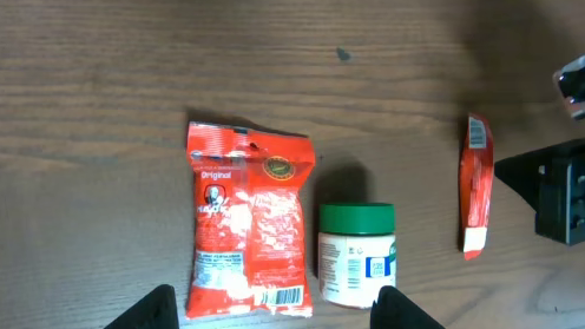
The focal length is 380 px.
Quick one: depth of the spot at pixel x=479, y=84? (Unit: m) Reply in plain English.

That's 0.433 metres.

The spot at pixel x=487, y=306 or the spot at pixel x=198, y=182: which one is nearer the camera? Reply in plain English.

The spot at pixel x=198, y=182 is closer.

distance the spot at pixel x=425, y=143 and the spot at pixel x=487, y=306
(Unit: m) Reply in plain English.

Looks like 0.193 metres.

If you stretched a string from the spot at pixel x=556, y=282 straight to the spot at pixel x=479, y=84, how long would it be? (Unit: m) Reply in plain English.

Close to 0.247 metres.

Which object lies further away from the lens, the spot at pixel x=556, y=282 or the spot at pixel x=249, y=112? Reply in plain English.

I'd go with the spot at pixel x=556, y=282.

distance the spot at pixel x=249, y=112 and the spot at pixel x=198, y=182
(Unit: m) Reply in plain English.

Somewhere around 0.083 metres.

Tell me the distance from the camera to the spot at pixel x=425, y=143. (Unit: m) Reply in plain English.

Approximately 0.409 metres.

